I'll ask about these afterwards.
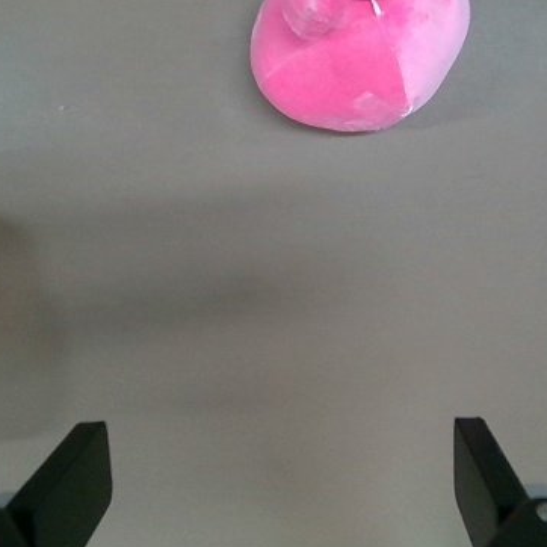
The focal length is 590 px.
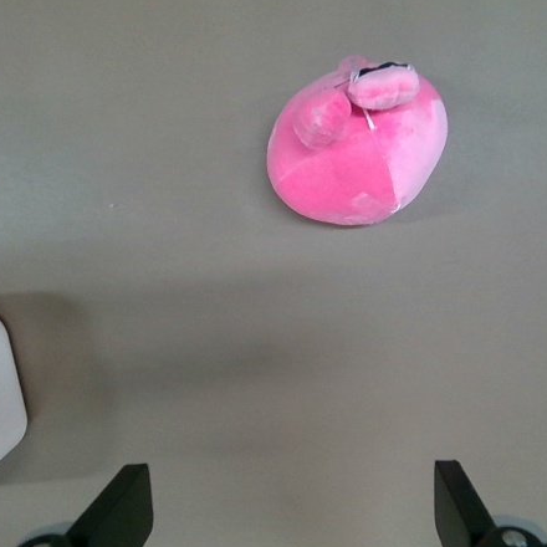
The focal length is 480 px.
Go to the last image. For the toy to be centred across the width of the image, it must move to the left.
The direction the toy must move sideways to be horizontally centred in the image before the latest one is left.
